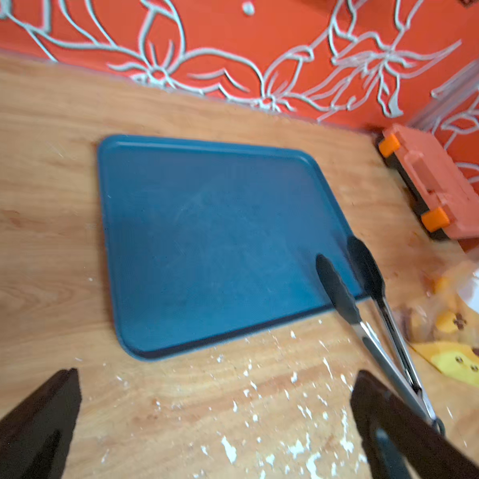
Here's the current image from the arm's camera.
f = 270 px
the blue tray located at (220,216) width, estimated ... 27.0 cm
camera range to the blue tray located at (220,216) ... 37.0 cm
